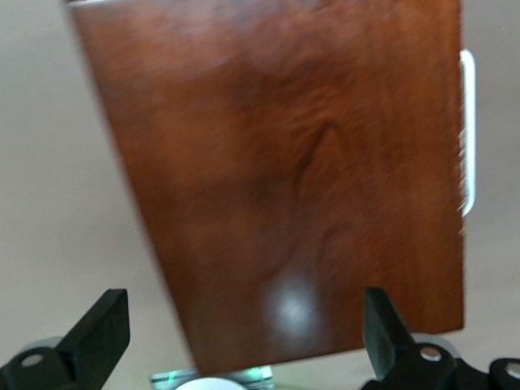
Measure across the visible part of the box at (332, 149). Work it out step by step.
Actual size ≈ 24.9 cm
Endpoints: (132, 189), (460, 125)
Apparent size = √((460 − 132)² + (189 − 125)²) = 334 px
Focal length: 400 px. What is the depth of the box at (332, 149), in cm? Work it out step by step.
Depth = focal length × actual size ÷ apparent size = 400 × 24.9 ÷ 334 = 29.8 cm
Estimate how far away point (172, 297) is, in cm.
33.9
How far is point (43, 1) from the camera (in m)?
0.445
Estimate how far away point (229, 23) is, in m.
0.262
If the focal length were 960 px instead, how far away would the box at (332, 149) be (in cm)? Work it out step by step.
Depth = focal length × actual size ÷ apparent size = 960 × 24.9 ÷ 334 = 71.6 cm
